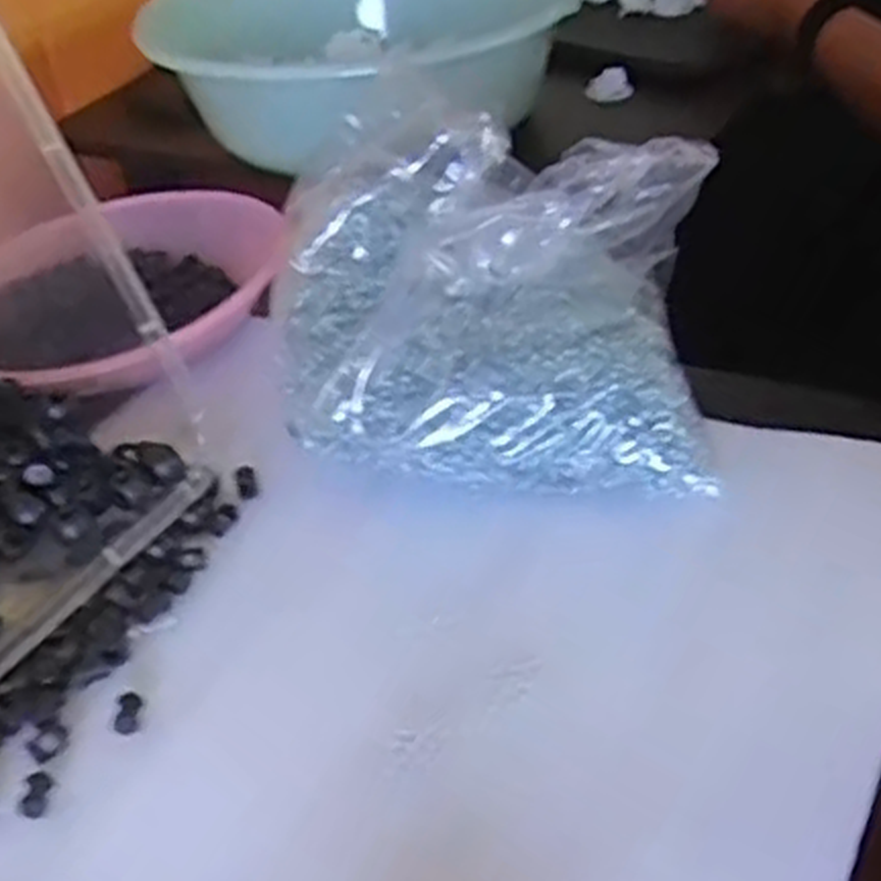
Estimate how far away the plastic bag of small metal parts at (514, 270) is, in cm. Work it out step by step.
Opposite edges: (272, 305), (664, 305)
Actual span ≈ 16.6 cm
Span in pixels = 664 - 272 = 392 px
Focal length ≈ 1140 px
Depth = focal length × actual span / span in pixels = 1140 × 16.6 / 392 = 48.3 cm
